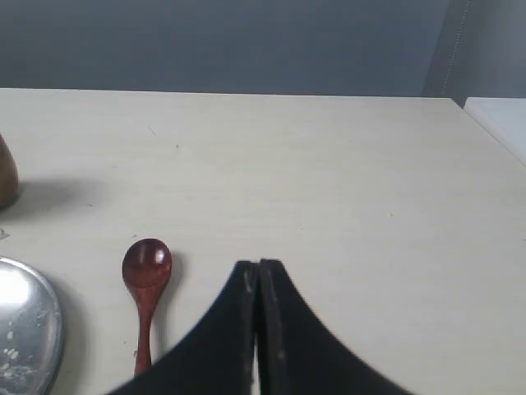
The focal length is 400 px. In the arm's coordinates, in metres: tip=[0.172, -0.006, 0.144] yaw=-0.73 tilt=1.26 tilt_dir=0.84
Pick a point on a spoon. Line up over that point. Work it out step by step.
Spoon: at (146, 287)
Going straight down, the gripper lands: below the image
Offset right in the image ≈ -0.084 m
Offset up in the image ≈ 0.124 m
Image right, in the arm's axes = (cos(yaw), sin(yaw)) = (cos(-0.73), sin(-0.73)) = (0.745, -0.667)
Image up, in the arm's axes = (-sin(yaw), cos(yaw)) = (0.667, 0.745)
Move = offset right × image right + offset up × image up = -0.084 × (0.745, -0.667) + 0.124 × (0.667, 0.745) = (0.020, 0.148) m
New position = tip + move = (0.172, -0.006) + (0.020, 0.148) = (0.192, 0.142) m
Distance to move = √(0.020² + 0.148²) = 0.149 m
Lined up to begin with (within 0.02 m)? 0.149 ≥ 0.02, so no
